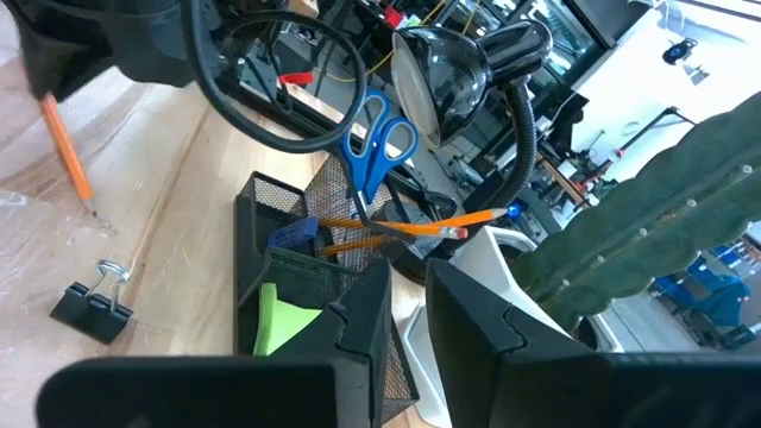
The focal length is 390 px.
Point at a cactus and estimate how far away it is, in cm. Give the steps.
Location: (683, 208)
Opposite edges: (632, 179), (692, 260)
Size in pixels = sqrt((692 - 632)^2 + (260 - 179)^2) = 101 px
Actual size ≈ 6.4 cm
Depth = focal length * actual size / size in pixels = 390 * 6.4 / 101 = 24.7 cm
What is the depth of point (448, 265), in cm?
10.0
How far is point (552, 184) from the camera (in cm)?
360.8
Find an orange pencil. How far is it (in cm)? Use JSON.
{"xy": [86, 190], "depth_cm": 26.3}
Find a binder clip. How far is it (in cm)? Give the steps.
Location: (86, 310)
Opposite edges: (74, 284), (127, 319)
Size in pixels = sqrt((127 - 74)^2 + (319 - 284)^2) = 64 px
Actual size ≈ 3.2 cm
Depth = focal length * actual size / size in pixels = 390 * 3.2 / 64 = 19.5 cm
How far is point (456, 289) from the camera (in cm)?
8.4
